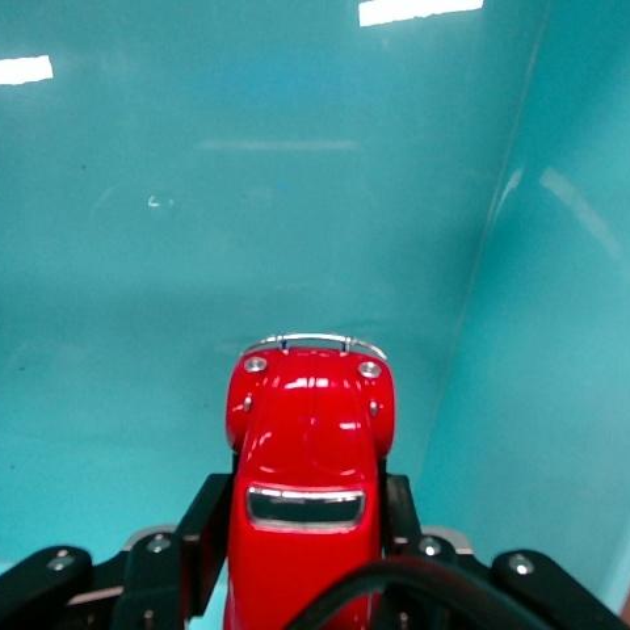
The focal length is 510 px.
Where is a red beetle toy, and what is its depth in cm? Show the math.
Position in the image: (309, 403)
Edges: (235, 481), (378, 482)
Apparent size = √((378 - 235)² + (482 - 481)²) = 143 px
True size ≈ 3.5 cm
Depth = focal length × true size / apparent size = 510 × 3.5 / 143 = 12.5 cm
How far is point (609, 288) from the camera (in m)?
0.138
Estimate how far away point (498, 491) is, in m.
0.177
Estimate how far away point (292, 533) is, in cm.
11.5
